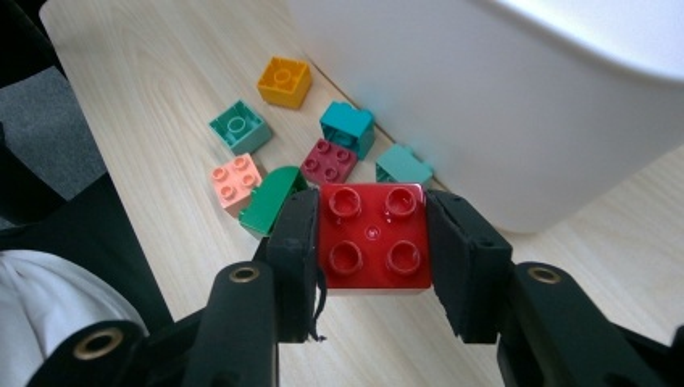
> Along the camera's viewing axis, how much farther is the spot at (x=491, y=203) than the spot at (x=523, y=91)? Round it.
0.07 m
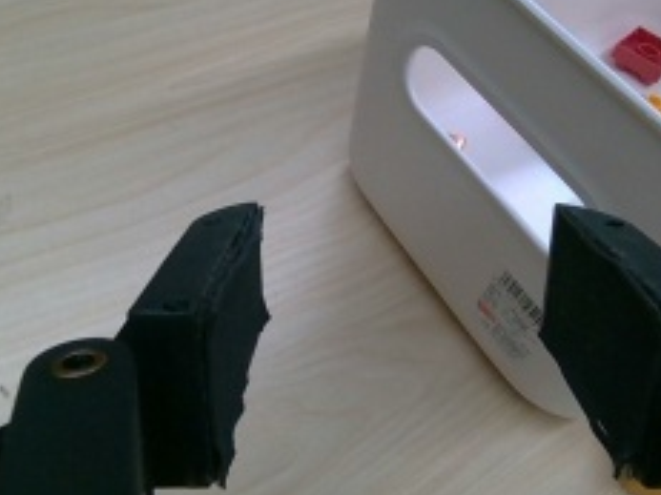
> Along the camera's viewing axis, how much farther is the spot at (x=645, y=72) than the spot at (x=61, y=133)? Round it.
0.06 m
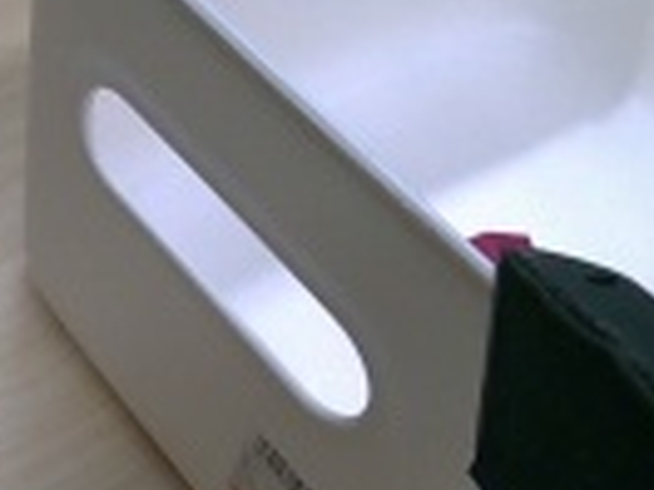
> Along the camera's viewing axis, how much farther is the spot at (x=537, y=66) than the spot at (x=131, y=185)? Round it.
0.10 m
